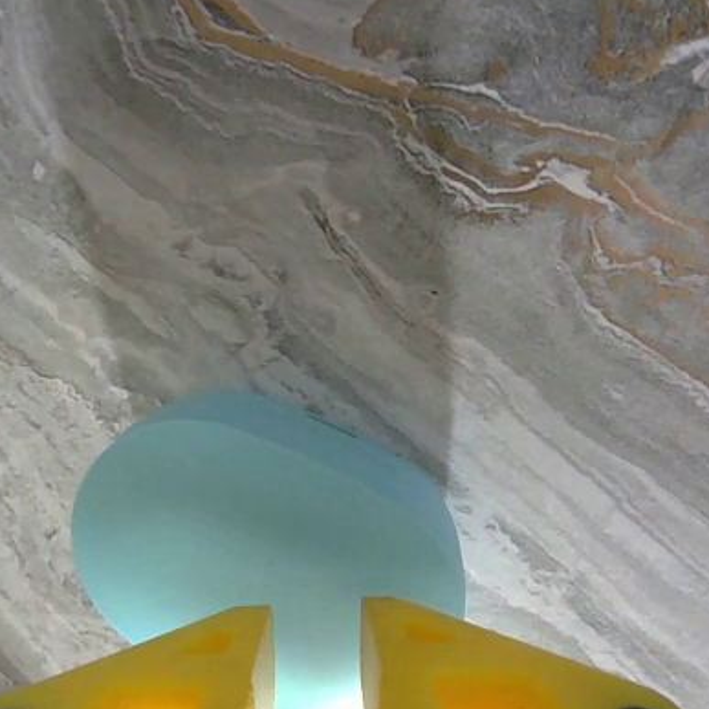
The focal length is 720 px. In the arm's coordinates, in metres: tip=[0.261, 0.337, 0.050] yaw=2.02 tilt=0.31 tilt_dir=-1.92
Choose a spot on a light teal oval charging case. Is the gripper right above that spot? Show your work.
Light teal oval charging case: pixel (231, 501)
Where the gripper would land: (325, 615)
Error right in the picture ≈ -0.014 m
Error up in the picture ≈ 0.015 m
Picture right, in the arm's axes = (cos(yaw), sin(yaw)) = (cos(2.02), sin(2.02)) = (-0.434, 0.901)
Picture up, in the arm's axes = (-sin(yaw), cos(yaw)) = (-0.901, -0.434)
Move = error right × picture right + error up × picture up = -0.014 × (-0.434, 0.901) + 0.015 × (-0.901, -0.434) = (-0.007, -0.019) m
Target = tip + move = (0.261, 0.337) + (-0.007, -0.019) = (0.254, 0.318) m
Distance to move = √((-0.007)² + (-0.019)²) = 0.02025 m
Lined up (within 0.02 m)? 0.02025 ≥ 0.02, so no
